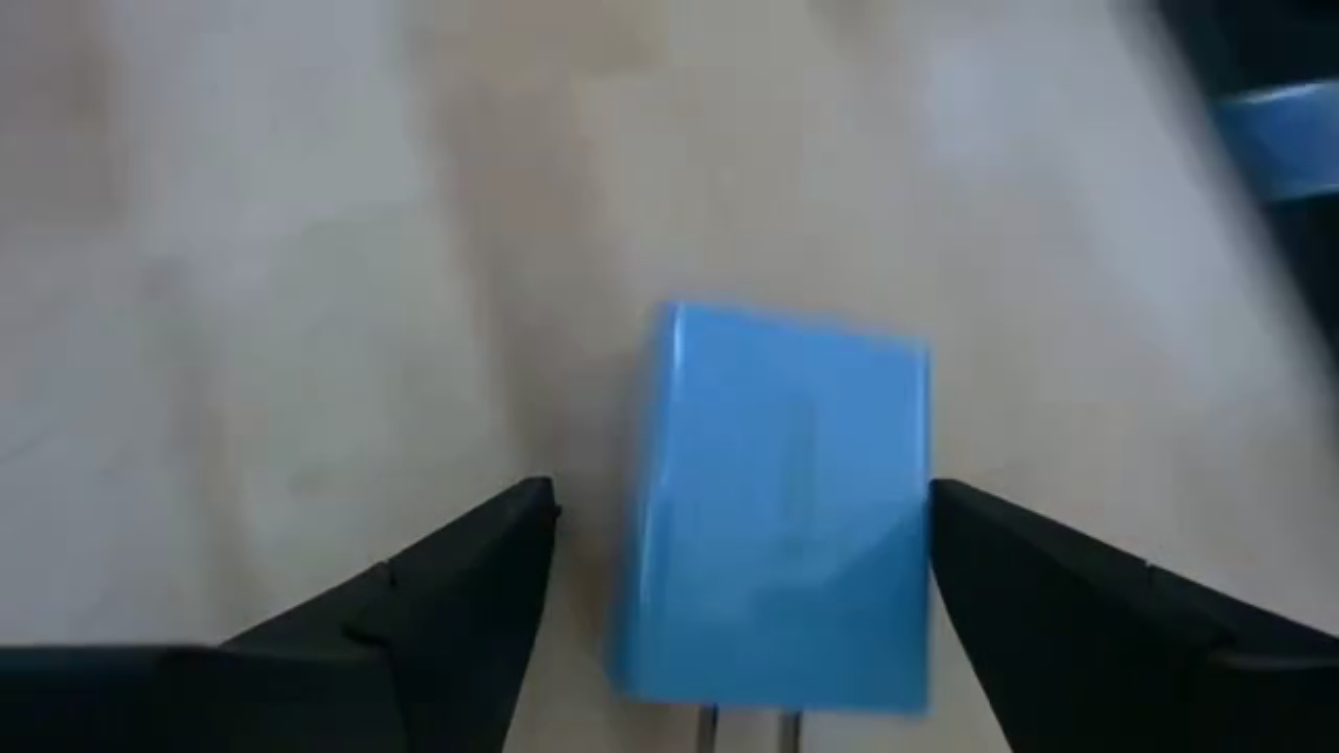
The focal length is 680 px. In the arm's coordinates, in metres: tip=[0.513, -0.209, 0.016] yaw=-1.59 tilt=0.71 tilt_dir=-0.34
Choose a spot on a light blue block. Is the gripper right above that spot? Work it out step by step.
Light blue block: at (775, 599)
Spot straight below the gripper: (737, 502)
Gap right in the picture ≈ -0.002 m
Gap up in the picture ≈ -0.015 m
Picture right, in the arm's axes = (cos(yaw), sin(yaw)) = (cos(-1.59), sin(-1.59)) = (-0.019, -1.000)
Picture up, in the arm's axes = (-sin(yaw), cos(yaw)) = (1.000, -0.019)
Move = gap right · picture right + gap up · picture up = -0.002 · (-0.019, -1.000) + (-0.015) · (1.000, -0.019) = (-0.015, 0.002) m
New position = tip + move = (0.513, -0.209) + (-0.015, 0.002) = (0.498, -0.207) m
Length of the move = √((-0.015)² + 0.002²) = 0.015 m
Lined up (within 0.02 m)? 0.015 < 0.02, so yes
